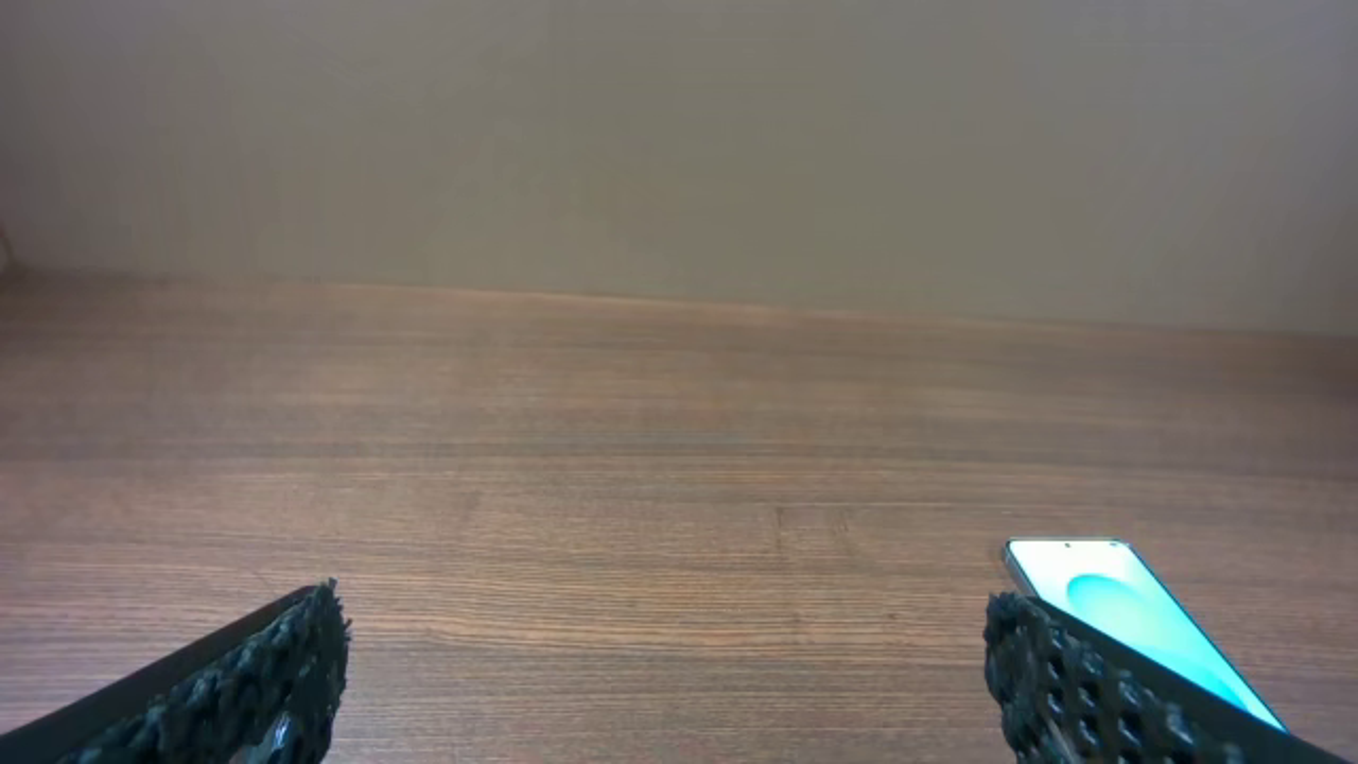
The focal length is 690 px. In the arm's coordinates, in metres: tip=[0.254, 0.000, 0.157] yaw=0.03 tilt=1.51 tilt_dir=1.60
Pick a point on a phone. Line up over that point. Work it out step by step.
Phone: at (1123, 605)
Spot straight below the gripper: below the image
Error right in the image ≈ 0.226 m
Error up in the image ≈ 0.168 m
Image right, in the arm's axes = (cos(yaw), sin(yaw)) = (cos(0.03), sin(0.03)) = (1.000, 0.030)
Image up, in the arm's axes = (-sin(yaw), cos(yaw)) = (-0.030, 1.000)
Move = error right * image right + error up * image up = 0.226 * (1.000, 0.030) + 0.168 * (-0.030, 1.000) = (0.221, 0.175) m
Goal = tip + move = (0.254, 0.000) + (0.221, 0.175) = (0.475, 0.175) m
Length of the move = sqrt(0.221^2 + 0.175^2) = 0.282 m
Lined up to begin with (within 0.02 m)? 0.282 >= 0.02, so no
